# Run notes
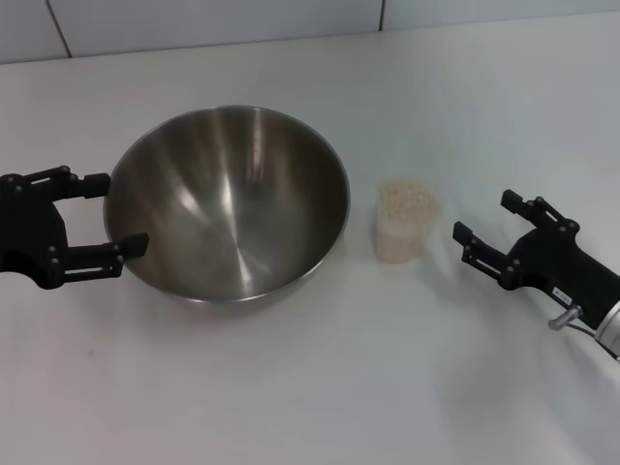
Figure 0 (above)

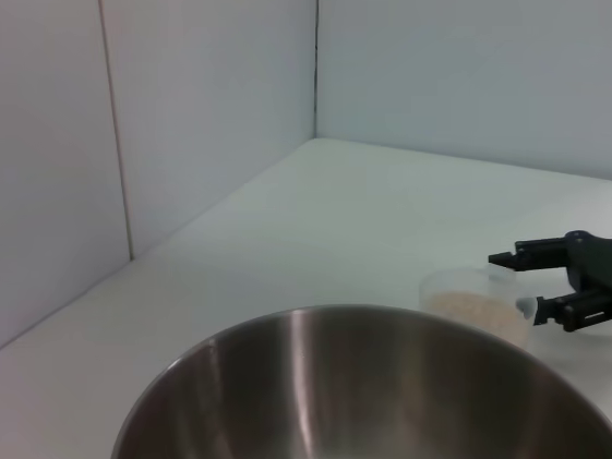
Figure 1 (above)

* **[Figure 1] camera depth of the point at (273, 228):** 67.3 cm
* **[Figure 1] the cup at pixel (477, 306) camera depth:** 44.4 cm
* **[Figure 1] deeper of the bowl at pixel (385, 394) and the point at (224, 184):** the point at (224, 184)
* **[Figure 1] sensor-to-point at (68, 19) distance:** 47.8 cm
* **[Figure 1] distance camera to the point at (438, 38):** 80.6 cm
